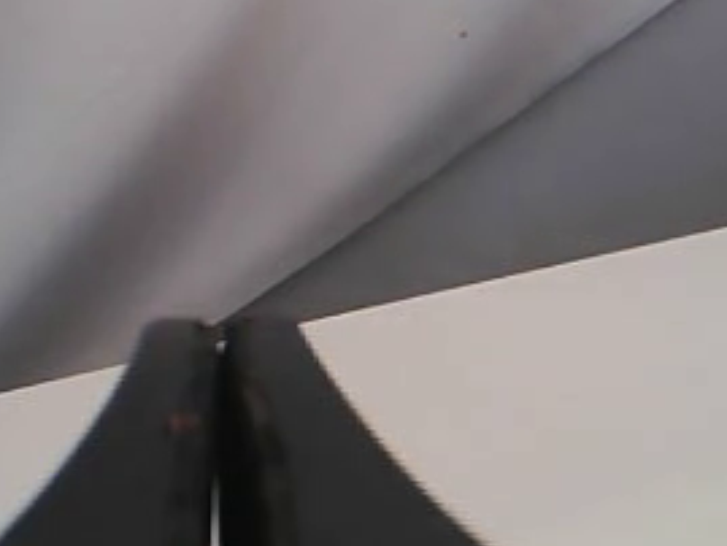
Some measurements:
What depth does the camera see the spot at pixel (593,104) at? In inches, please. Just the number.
29.3
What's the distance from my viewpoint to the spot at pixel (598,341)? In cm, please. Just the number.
51.3
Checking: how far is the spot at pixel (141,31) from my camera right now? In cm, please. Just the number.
66.7
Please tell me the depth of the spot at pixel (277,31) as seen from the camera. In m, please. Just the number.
0.684
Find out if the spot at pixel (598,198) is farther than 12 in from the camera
yes
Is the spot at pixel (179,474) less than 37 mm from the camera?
no
